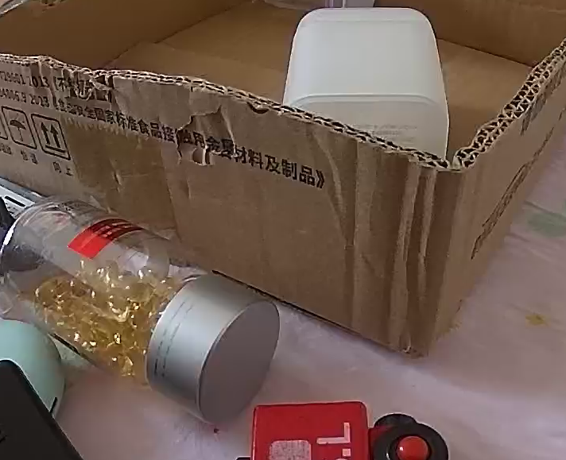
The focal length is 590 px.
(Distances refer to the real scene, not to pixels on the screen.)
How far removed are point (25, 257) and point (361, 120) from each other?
125mm

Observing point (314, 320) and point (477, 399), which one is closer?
point (477, 399)

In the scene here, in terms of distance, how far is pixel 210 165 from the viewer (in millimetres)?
183

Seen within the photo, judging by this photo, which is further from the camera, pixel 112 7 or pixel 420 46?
pixel 112 7

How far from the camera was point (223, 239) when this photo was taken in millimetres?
201

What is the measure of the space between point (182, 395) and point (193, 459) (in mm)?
26

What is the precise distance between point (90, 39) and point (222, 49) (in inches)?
3.18

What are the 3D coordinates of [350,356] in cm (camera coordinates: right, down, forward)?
(2.2, 4.2, 19.2)

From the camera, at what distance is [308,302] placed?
195 mm

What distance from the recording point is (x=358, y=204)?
156 mm

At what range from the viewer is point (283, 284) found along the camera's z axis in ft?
0.646

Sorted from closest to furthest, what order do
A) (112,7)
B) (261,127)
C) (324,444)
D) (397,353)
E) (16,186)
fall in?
(324,444) → (261,127) → (397,353) → (16,186) → (112,7)

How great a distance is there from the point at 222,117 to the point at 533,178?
5.75 inches

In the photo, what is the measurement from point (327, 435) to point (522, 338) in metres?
0.099

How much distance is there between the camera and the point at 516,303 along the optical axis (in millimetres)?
206

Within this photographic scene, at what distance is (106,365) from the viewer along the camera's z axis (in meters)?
0.179

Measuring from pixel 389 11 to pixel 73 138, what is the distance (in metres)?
0.148

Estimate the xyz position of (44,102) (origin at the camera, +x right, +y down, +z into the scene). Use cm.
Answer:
(-9.3, -5.2, 21.7)

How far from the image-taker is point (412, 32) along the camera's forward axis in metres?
0.244

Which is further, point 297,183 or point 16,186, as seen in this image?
point 16,186

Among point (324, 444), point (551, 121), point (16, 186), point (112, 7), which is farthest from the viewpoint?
point (112, 7)

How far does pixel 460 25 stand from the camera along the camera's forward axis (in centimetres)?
35.6

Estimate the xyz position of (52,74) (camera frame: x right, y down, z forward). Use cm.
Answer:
(-8.5, -6.0, 20.4)
